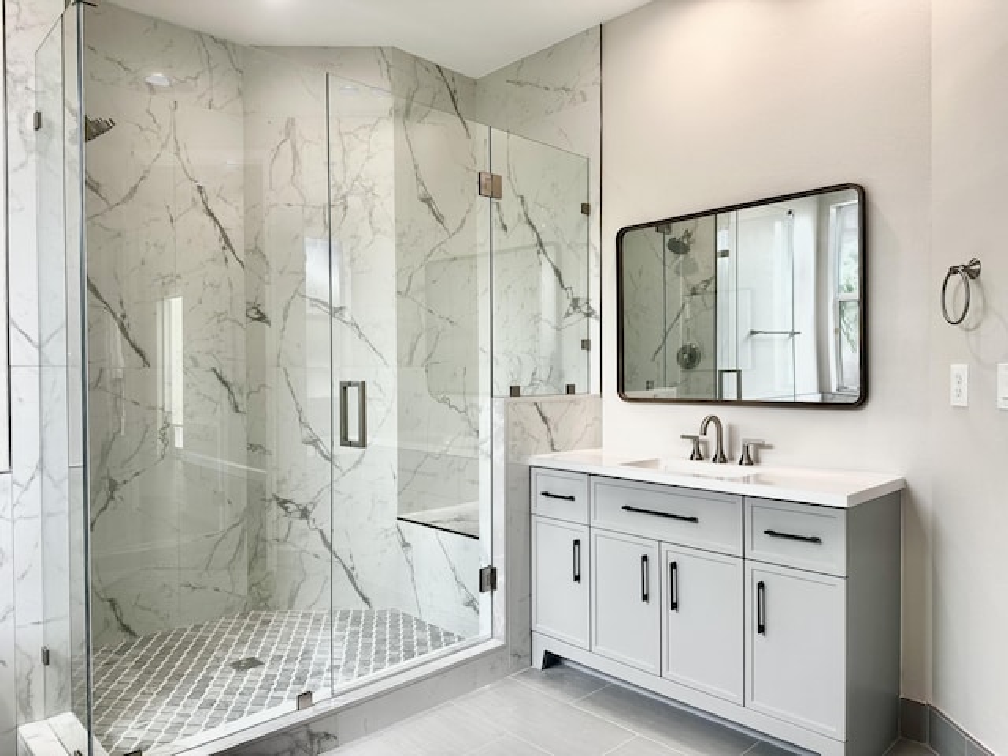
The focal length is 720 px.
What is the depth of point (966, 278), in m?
2.203
